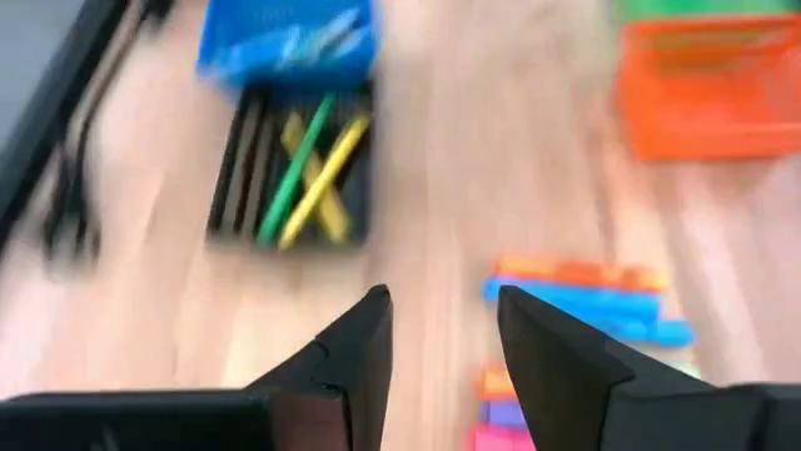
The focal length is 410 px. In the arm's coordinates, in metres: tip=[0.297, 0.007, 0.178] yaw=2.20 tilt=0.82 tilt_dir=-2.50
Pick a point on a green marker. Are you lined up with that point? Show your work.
Green marker: pixel (293, 171)
Where the gripper would land if lowered straight down: (423, 381)
Error right in the picture ≈ -0.104 m
Error up in the picture ≈ 0.161 m
Picture right, in the arm's axes = (cos(yaw), sin(yaw)) = (cos(2.20), sin(2.20)) = (-0.589, 0.808)
Picture up, in the arm's axes = (-sin(yaw), cos(yaw)) = (-0.808, -0.589)
Move = error right × picture right + error up × picture up = -0.104 × (-0.589, 0.808) + 0.161 × (-0.808, -0.589) = (-0.069, -0.179) m
Target = tip + move = (0.297, 0.007) + (-0.069, -0.179) = (0.228, -0.172) m
Distance to move = √((-0.069)² + (-0.179)²) = 0.192 m
Lined up (within 0.02 m)? 0.192 ≥ 0.02, so no
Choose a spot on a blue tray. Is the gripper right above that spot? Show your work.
Blue tray: pixel (292, 38)
Where the gripper would land if lowered straight down: (423, 381)
Error right in the picture ≈ -0.113 m
Error up in the picture ≈ 0.283 m
Picture right, in the arm's axes = (cos(yaw), sin(yaw)) = (cos(2.20), sin(2.20)) = (-0.589, 0.808)
Picture up, in the arm's axes = (-sin(yaw), cos(yaw)) = (-0.808, -0.589)
Move = error right × picture right + error up × picture up = -0.113 × (-0.589, 0.808) + 0.283 × (-0.808, -0.589) = (-0.162, -0.258) m
Target = tip + move = (0.297, 0.007) + (-0.162, -0.258) = (0.135, -0.251) m
Distance to move = √((-0.162)² + (-0.258)²) = 0.305 m
Lined up (within 0.02 m)? 0.305 ≥ 0.02, so no
